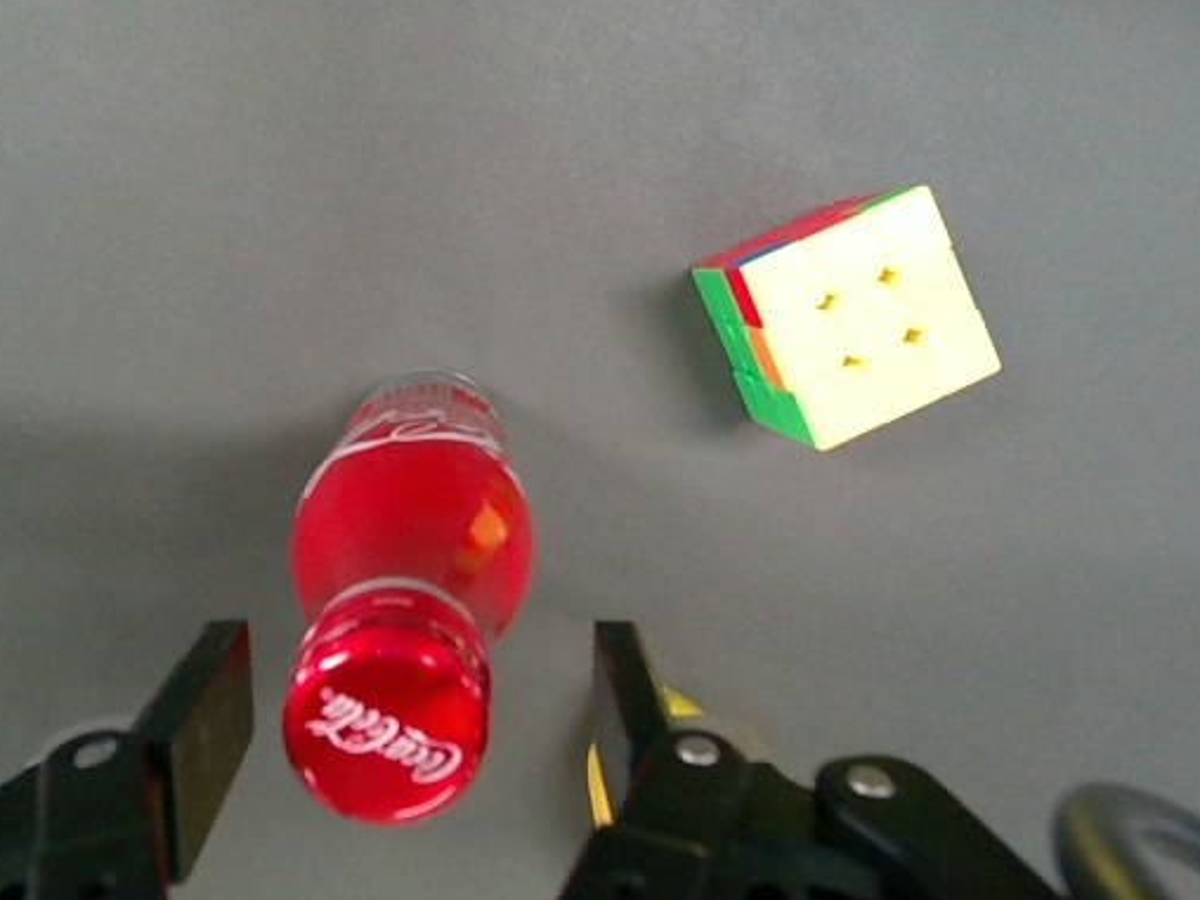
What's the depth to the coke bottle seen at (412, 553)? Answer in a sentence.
The estimated depth of the coke bottle seen at (412, 553) from the camera is 143 millimeters.
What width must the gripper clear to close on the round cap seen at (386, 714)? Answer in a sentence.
For the round cap seen at (386, 714), the width is 26 millimeters.
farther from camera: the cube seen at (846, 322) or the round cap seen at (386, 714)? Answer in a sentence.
Between the round cap seen at (386, 714) and the cube seen at (846, 322), the one that lies farther from the camera is the cube.
